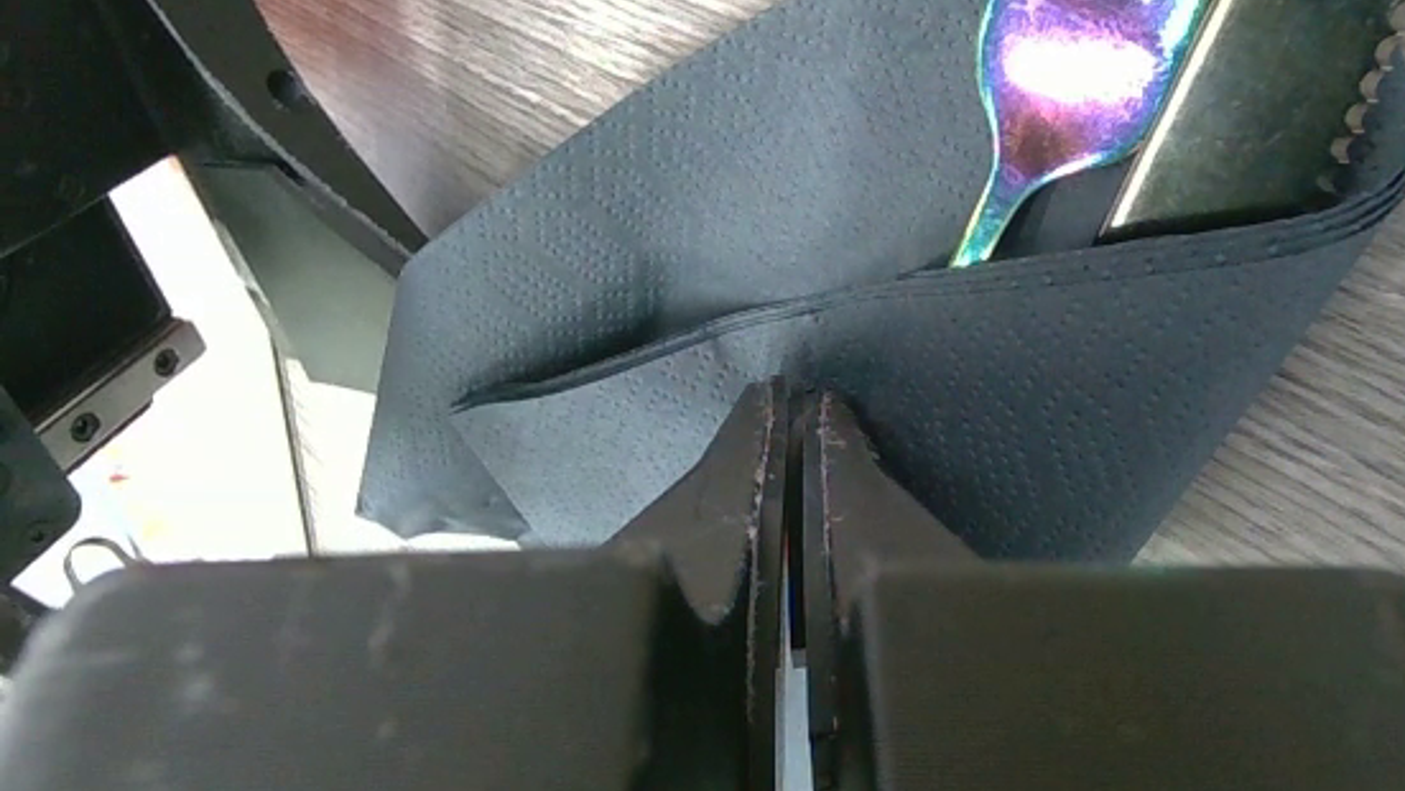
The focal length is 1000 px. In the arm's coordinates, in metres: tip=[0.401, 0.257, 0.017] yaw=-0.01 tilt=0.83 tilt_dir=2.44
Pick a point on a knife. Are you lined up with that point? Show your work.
Knife: at (1260, 128)
Going straight down, the gripper lands at: (824, 402)
Error right in the picture ≈ 0.059 m
Error up in the picture ≈ 0.054 m
Picture right, in the arm's axes = (cos(yaw), sin(yaw)) = (cos(-0.01), sin(-0.01)) = (1.000, -0.010)
Picture up, in the arm's axes = (-sin(yaw), cos(yaw)) = (0.010, 1.000)
Move = error right * picture right + error up * picture up = 0.059 * (1.000, -0.010) + 0.054 * (0.010, 1.000) = (0.060, 0.053) m
Goal = tip + move = (0.401, 0.257) + (0.060, 0.053) = (0.461, 0.310) m
Length of the move = sqrt(0.060^2 + 0.053^2) = 0.080 m
Lined up (within 0.02 m)? 0.080 >= 0.02, so no
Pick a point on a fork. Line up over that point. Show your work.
Fork: at (1084, 42)
Going straight down, the gripper lands at: (824, 402)
Error right in the picture ≈ 0.040 m
Error up in the picture ≈ 0.059 m
Picture right, in the arm's axes = (cos(yaw), sin(yaw)) = (cos(-0.01), sin(-0.01)) = (1.000, -0.010)
Picture up, in the arm's axes = (-sin(yaw), cos(yaw)) = (0.010, 1.000)
Move = error right * picture right + error up * picture up = 0.040 * (1.000, -0.010) + 0.059 * (0.010, 1.000) = (0.041, 0.059) m
Goal = tip + move = (0.401, 0.257) + (0.041, 0.059) = (0.442, 0.316) m
Length of the move = sqrt(0.041^2 + 0.059^2) = 0.072 m
Lined up already (within 0.02 m)? 0.072 >= 0.02, so no
